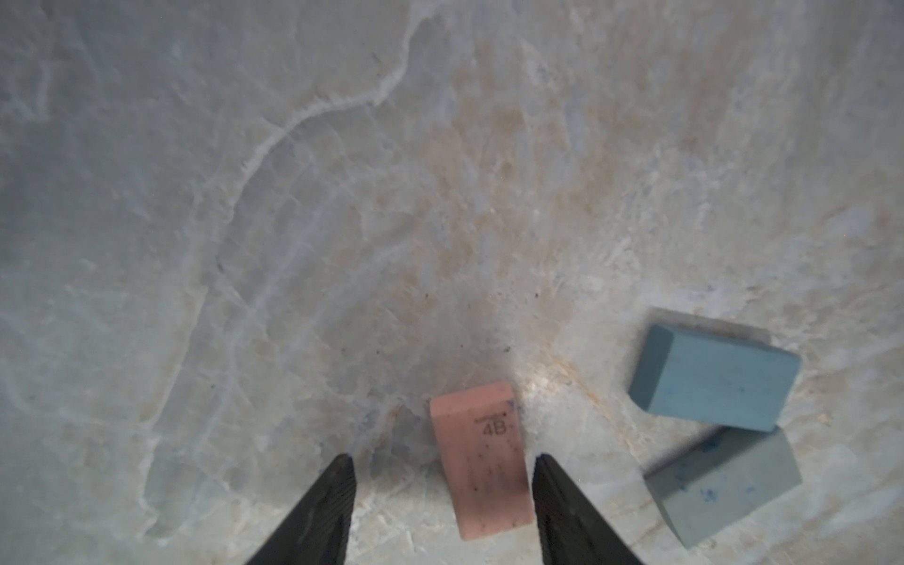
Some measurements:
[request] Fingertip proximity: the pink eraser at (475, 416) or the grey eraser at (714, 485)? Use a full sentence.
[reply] Between the pink eraser at (475, 416) and the grey eraser at (714, 485), the end effector is closest to the pink eraser.
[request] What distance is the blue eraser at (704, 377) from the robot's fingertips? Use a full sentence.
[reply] The distance from the fingertips to the blue eraser at (704, 377) is 8.0 cm.
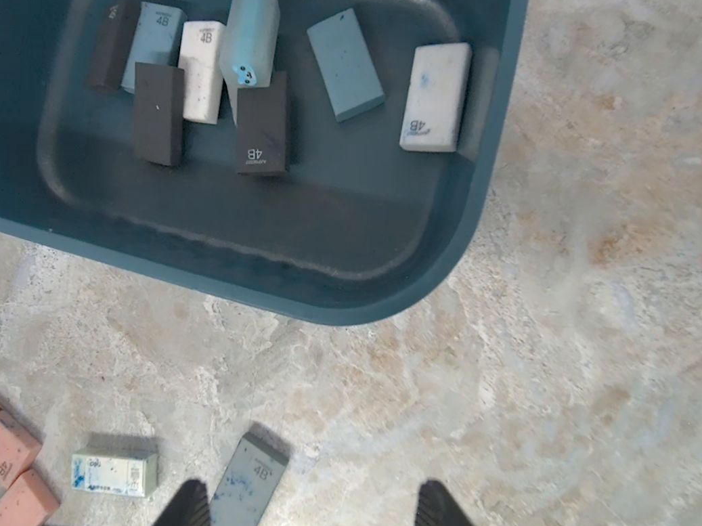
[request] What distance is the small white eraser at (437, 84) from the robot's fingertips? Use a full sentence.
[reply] The distance from the fingertips to the small white eraser at (437, 84) is 17.2 cm.
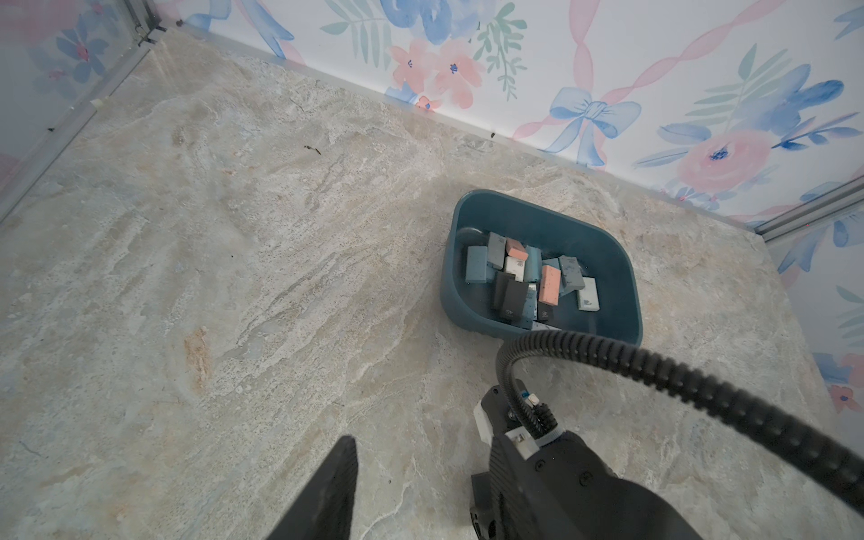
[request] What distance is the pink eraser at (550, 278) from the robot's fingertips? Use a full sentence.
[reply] The distance from the fingertips to the pink eraser at (550, 278) is 33.1 cm.
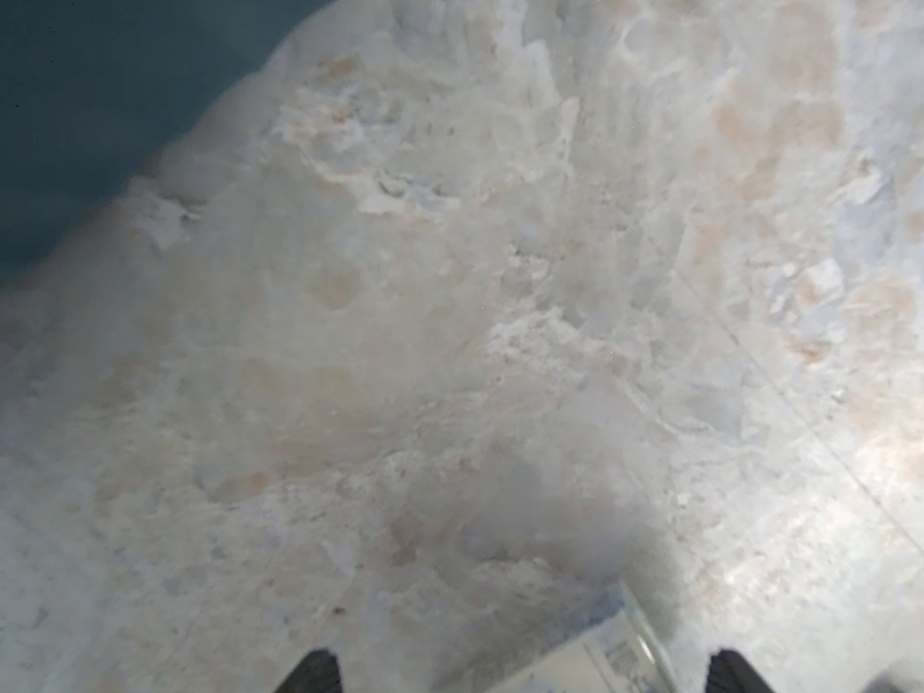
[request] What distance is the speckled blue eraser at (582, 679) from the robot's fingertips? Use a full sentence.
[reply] The distance from the fingertips to the speckled blue eraser at (582, 679) is 1.0 cm.
